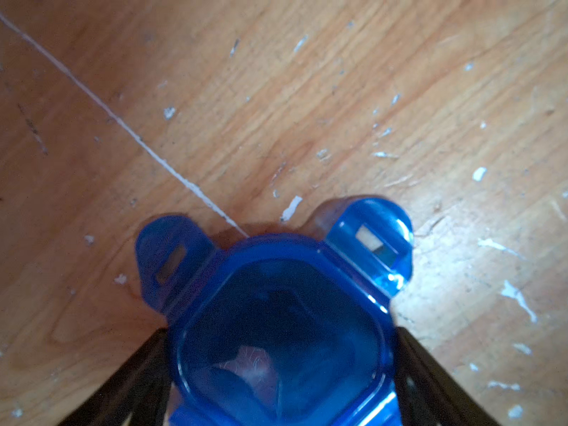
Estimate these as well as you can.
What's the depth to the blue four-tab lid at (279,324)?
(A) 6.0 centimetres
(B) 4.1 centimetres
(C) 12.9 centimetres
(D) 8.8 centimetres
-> D
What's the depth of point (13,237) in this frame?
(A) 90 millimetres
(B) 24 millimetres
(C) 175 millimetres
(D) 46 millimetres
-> A
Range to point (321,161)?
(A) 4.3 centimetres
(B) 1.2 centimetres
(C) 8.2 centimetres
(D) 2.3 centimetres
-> C
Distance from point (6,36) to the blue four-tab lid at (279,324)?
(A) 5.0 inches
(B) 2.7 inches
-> A
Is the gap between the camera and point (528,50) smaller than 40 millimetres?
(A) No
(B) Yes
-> A
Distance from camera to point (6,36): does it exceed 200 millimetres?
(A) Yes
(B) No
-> B
